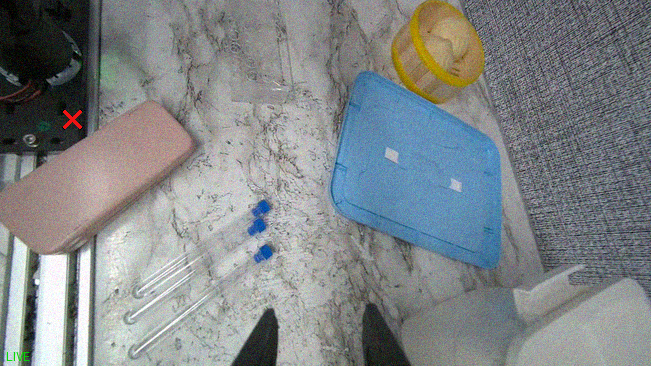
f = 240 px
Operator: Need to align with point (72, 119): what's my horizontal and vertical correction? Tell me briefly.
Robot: About 10.1in left and 1.2in up.
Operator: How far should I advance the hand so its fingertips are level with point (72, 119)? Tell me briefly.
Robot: Point (72, 119): 7.8in.
